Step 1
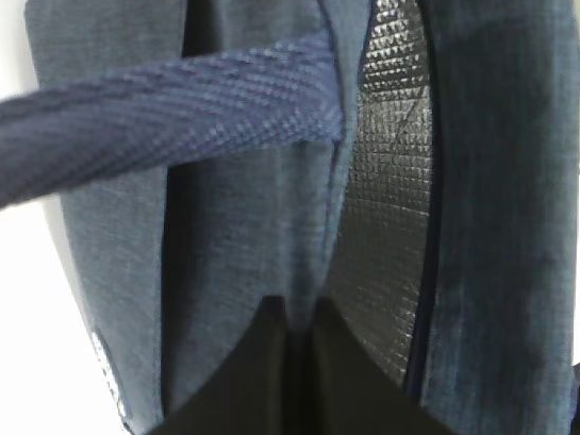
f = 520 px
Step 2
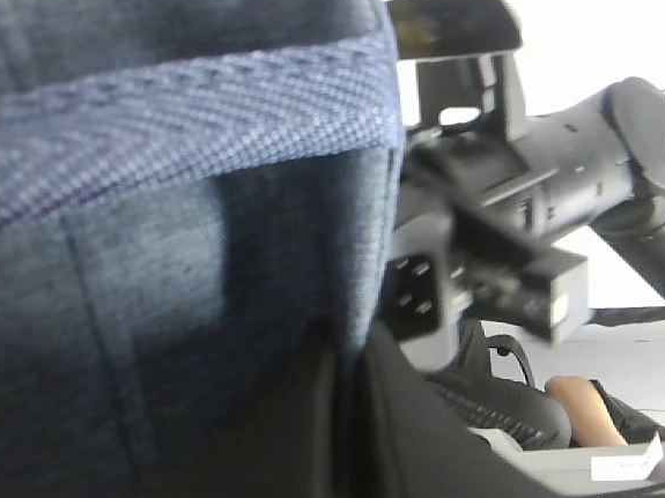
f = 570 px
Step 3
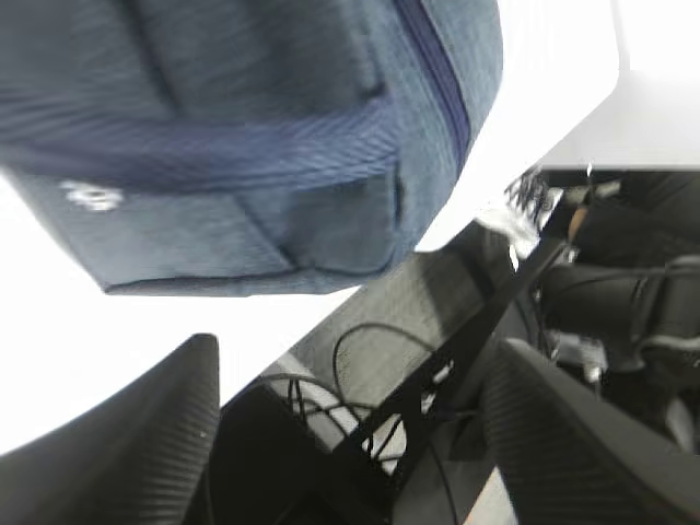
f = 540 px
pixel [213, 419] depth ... 102 millimetres.
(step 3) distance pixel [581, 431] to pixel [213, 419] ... 64 millimetres.
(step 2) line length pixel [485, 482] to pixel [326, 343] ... 44 millimetres.
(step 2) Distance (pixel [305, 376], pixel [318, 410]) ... 10 millimetres.
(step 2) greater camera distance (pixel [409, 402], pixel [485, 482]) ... Pixel [409, 402].
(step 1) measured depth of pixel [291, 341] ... 98 millimetres.
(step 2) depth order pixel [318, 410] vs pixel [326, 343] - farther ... Pixel [326, 343].
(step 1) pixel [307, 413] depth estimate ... 95 millimetres.
